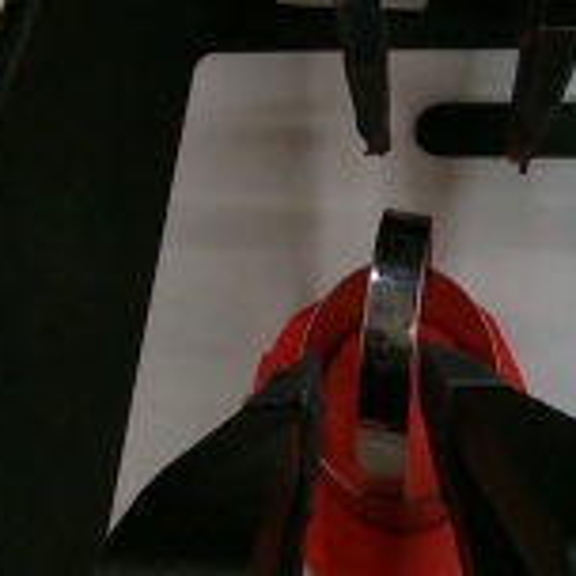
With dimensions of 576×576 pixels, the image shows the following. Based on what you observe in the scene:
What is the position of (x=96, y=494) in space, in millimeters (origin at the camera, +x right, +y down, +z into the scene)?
(-70, 57, 223)

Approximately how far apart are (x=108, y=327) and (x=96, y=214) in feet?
0.146

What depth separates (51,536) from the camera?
0.220 metres

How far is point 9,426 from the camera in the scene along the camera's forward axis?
0.787ft

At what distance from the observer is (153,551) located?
7.4 cm

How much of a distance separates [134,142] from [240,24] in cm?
6.9

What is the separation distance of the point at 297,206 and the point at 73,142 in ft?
0.375

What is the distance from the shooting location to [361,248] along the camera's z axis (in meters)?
0.236

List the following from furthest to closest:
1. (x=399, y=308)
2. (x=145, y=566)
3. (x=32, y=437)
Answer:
(x=32, y=437), (x=399, y=308), (x=145, y=566)

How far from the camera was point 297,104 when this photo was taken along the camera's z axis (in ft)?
0.892

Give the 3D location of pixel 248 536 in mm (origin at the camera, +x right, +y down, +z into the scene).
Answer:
(-5, 24, 76)

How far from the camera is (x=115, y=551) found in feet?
0.246

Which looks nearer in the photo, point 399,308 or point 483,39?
point 399,308

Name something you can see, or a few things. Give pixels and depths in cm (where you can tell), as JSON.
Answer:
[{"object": "dough", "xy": [339, 543], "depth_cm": 18.3}, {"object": "handle", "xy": [392, 331]}]

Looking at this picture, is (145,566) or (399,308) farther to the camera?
(399,308)

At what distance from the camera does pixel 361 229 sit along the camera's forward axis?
240 millimetres

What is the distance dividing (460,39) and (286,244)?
11.3cm

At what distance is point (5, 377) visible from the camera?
0.249 metres
